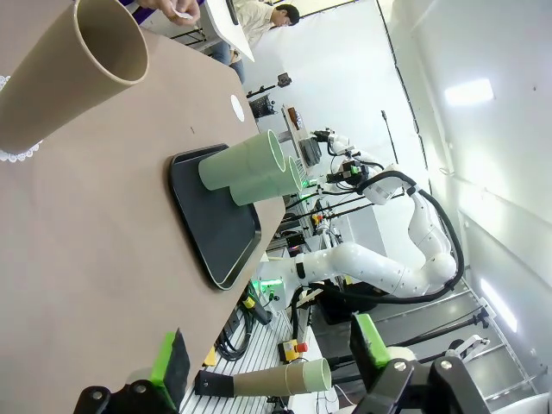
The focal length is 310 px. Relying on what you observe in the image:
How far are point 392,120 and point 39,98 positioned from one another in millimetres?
3666

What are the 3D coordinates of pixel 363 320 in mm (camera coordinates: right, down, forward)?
(38, 44, 120)

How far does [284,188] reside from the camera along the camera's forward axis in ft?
2.245

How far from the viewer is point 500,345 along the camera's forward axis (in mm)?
2504

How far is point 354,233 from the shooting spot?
2.685 meters

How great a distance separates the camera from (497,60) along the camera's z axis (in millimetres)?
1961

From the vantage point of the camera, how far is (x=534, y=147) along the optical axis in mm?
1872

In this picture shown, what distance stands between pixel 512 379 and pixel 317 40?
13.606 ft

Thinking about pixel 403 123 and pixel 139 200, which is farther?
pixel 403 123

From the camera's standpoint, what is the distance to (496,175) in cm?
256.1

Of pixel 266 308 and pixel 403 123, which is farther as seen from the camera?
pixel 403 123

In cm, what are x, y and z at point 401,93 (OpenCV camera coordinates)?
(151.0, -138.7, 323.4)

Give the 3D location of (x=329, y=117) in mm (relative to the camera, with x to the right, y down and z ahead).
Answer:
(645, -1066, 3345)

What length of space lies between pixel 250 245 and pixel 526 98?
252.7cm

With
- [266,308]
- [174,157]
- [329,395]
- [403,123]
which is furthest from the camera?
[403,123]

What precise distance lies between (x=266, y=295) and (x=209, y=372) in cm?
40.5

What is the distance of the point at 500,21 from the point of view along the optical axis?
1677 mm

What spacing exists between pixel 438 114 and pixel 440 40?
972 millimetres

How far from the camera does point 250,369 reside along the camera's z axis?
2.804ft

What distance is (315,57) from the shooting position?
3131 mm

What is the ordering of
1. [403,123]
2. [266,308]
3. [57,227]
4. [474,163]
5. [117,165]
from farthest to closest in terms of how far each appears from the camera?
1. [403,123]
2. [474,163]
3. [266,308]
4. [117,165]
5. [57,227]

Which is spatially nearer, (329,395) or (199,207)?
(199,207)

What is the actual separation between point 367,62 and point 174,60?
10.208 feet
